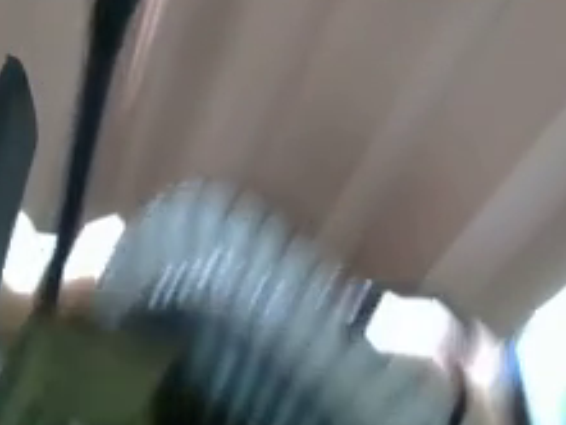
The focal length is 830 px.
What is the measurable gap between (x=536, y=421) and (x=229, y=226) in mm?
649

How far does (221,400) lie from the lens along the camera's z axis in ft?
3.29

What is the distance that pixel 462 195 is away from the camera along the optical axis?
1.06 metres

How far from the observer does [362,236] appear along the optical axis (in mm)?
1165

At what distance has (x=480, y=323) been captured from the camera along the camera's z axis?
50.54 inches

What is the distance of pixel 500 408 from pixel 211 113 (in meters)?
0.62

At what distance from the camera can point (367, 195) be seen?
1094 millimetres

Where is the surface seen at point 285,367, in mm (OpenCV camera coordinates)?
(4, 163, 904)

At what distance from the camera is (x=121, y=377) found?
631mm

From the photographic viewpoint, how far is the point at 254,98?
1013mm

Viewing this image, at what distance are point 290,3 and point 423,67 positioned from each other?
0.17 metres

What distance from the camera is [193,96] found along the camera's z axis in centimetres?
101.6

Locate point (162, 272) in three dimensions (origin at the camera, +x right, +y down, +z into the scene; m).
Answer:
(-0.125, 0.061, 0.881)

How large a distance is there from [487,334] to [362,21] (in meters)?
0.60

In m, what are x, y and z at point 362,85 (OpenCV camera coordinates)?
(0.094, -0.149, 0.965)

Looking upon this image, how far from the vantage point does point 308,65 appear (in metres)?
0.96

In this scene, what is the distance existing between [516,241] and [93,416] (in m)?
0.67

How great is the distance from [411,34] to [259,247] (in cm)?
28.8
